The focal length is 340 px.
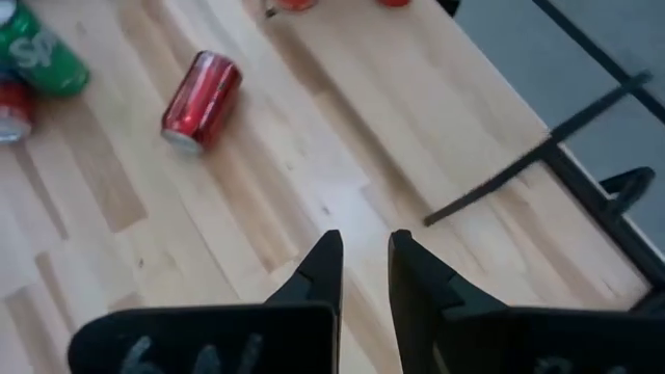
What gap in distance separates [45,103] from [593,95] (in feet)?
5.976

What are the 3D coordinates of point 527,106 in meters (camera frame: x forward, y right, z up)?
(0.452, 0.258, 0.111)

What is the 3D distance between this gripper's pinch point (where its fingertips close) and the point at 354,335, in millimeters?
320

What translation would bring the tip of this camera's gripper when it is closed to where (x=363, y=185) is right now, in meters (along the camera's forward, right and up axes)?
(0.337, 0.025, 0.023)

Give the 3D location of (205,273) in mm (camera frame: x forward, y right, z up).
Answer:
(401, -156, -101)

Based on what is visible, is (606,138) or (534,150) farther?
(606,138)

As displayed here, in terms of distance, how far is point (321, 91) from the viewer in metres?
0.485

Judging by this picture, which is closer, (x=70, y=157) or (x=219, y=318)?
(x=219, y=318)

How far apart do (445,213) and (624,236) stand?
25.4 cm

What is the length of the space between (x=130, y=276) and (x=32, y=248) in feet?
0.402

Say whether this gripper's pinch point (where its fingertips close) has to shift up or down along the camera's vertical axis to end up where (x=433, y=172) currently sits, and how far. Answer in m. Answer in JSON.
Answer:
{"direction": "up", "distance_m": 0.038}

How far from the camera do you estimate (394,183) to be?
0.450 m

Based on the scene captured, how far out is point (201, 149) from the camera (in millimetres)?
414

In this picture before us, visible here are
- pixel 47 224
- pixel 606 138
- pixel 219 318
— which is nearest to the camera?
pixel 219 318

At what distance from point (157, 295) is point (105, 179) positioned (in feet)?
0.545

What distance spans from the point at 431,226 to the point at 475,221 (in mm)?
60

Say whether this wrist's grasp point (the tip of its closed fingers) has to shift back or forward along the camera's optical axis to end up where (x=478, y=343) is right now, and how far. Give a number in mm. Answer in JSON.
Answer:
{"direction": "back", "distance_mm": 57}

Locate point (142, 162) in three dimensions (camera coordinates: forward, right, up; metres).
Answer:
(0.437, -0.252, 0.034)

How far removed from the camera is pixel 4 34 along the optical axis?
0.349m

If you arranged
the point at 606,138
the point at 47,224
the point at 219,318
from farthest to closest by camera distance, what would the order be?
1. the point at 606,138
2. the point at 47,224
3. the point at 219,318

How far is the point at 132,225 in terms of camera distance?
0.412m

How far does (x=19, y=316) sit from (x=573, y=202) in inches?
27.37

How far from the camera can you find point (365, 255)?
0.420 metres

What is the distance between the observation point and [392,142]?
42.2 cm

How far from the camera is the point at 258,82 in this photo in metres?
0.484

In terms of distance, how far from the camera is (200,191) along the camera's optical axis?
431 millimetres

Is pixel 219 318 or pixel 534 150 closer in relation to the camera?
pixel 219 318
